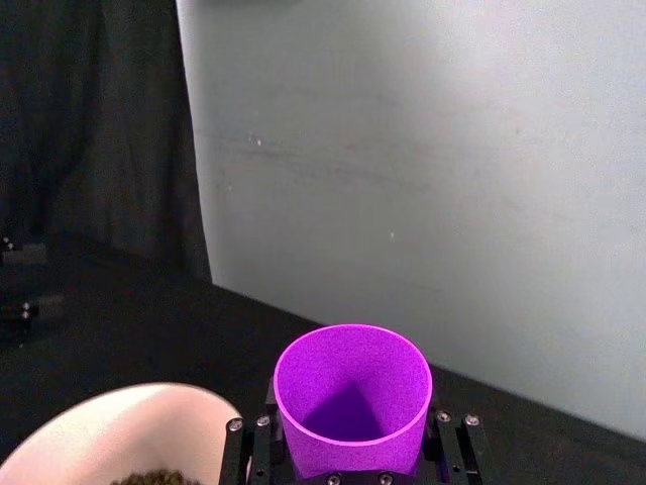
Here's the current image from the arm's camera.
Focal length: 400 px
is the camera less than 41cm away from the cup at (352, 393) yes
